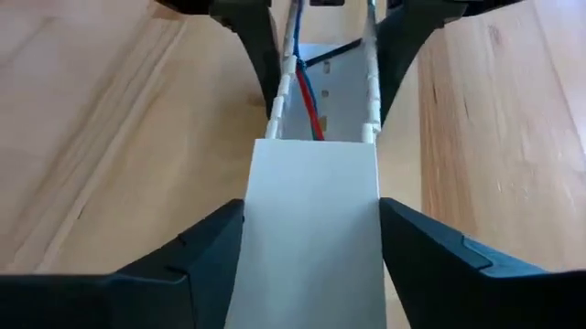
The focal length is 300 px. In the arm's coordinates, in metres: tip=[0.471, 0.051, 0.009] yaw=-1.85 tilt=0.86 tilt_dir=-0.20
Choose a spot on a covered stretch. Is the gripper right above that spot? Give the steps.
Covered stretch: pixel (311, 228)
Going straight down, the gripper lands at: (319, 216)
Offset right in the picture ≈ -0.003 m
Offset up in the picture ≈ -0.007 m
Picture right, in the arm's axes = (cos(yaw), sin(yaw)) = (cos(-1.85), sin(-1.85)) = (-0.276, -0.961)
Picture up, in the arm's axes = (-sin(yaw), cos(yaw)) = (0.961, -0.276)
Move = offset right * picture right + offset up * picture up = -0.003 * (-0.276, -0.961) + (-0.007) * (0.961, -0.276) = (-0.006, 0.005) m
Goal = tip + move = (0.471, 0.051) + (-0.006, 0.005) = (0.465, 0.056) m
Length of the move = sqrt((-0.006)^2 + 0.005^2) = 0.008 m
Lined up (within 0.02 m)? 0.008 < 0.02, so yes
